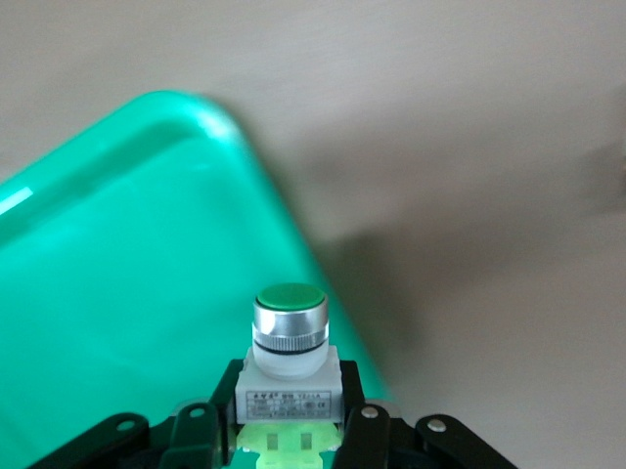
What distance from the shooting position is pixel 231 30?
19.9cm

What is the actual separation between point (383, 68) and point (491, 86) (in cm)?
5.7

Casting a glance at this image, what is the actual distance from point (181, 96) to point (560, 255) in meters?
0.228

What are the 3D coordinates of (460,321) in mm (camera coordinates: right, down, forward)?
(91, 53, 239)

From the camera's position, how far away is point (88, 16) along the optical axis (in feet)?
0.666

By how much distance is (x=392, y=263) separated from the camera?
9.10 inches

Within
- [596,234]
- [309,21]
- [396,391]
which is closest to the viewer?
[309,21]

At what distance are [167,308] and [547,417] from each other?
0.879ft

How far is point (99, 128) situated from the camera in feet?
0.636

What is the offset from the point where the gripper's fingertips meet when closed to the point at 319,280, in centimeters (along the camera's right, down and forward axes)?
(1.2, -3.8, 5.4)

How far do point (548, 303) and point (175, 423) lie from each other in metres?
0.220

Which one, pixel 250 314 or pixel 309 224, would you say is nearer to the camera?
pixel 309 224

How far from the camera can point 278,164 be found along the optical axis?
0.715 ft

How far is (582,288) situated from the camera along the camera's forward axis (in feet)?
0.740

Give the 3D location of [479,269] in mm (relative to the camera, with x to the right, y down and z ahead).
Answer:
(99, 18, 227)

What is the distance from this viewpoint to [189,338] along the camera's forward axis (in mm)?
261

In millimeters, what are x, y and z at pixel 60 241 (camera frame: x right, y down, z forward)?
(-168, 2, 247)

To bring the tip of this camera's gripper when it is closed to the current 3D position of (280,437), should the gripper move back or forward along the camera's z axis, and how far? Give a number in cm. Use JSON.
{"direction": "back", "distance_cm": 3.2}

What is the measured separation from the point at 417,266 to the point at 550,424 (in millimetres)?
151

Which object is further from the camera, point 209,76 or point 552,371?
point 552,371

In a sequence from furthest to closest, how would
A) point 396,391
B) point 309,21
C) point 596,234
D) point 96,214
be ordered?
point 396,391 → point 96,214 → point 596,234 → point 309,21

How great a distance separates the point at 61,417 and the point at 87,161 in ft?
0.719

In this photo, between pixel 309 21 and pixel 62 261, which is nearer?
pixel 309 21

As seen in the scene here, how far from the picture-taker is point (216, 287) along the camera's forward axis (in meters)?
0.246

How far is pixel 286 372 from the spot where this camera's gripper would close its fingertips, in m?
0.039

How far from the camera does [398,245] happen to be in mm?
228

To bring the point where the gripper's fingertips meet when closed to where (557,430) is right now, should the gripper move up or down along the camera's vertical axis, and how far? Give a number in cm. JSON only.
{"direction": "down", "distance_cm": 7.0}
